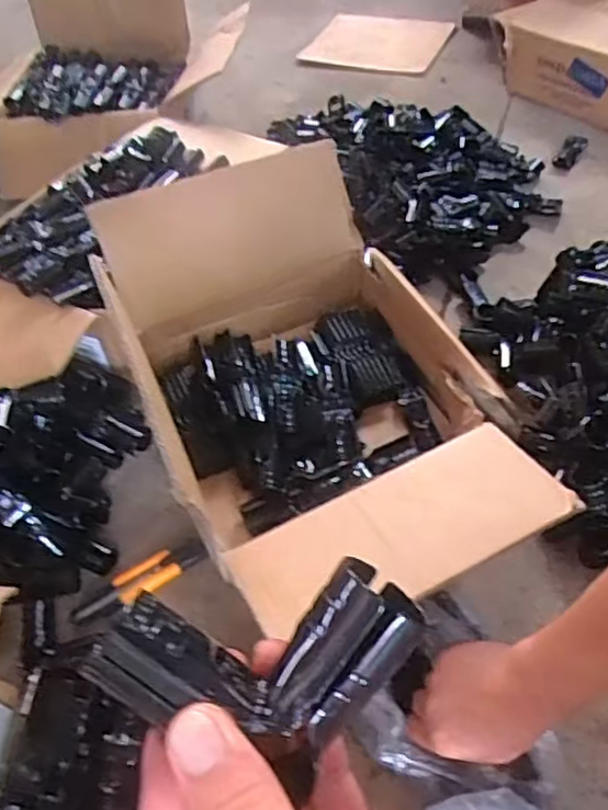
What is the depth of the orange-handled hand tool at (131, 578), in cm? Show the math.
Edge pixels: (70, 618), (203, 546)
Physical size across the view: about 16.6 cm
Apparent size = sqrt((203 - 70)^2 + (618 - 546)^2) = 151 px
Focal length: about 700 px
Depth = focal length * physical size / apparent size = 700 * 16.6 / 151 = 77.0 cm
